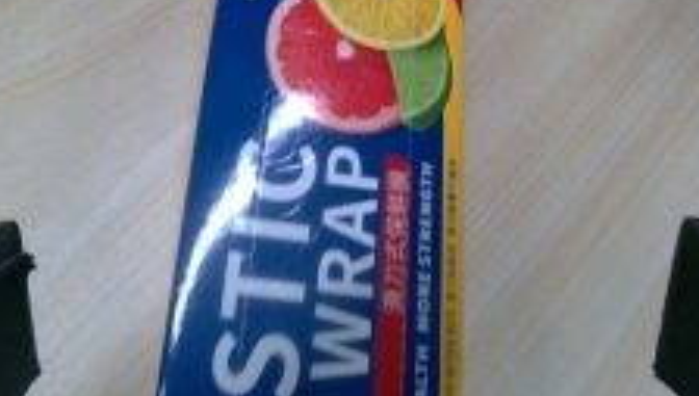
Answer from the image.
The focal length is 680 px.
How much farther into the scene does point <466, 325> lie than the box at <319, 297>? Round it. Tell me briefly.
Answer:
Estimated 6cm.
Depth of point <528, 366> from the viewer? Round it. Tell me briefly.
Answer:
It's roughly 18cm from the lens.
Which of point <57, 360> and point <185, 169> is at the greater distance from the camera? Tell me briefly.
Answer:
That's point <185, 169>.
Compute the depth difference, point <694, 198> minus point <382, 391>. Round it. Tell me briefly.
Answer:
Around 10cm deeper.
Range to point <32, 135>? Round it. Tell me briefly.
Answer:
It's roughly 16cm from the lens.
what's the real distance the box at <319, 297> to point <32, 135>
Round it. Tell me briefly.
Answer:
~9cm
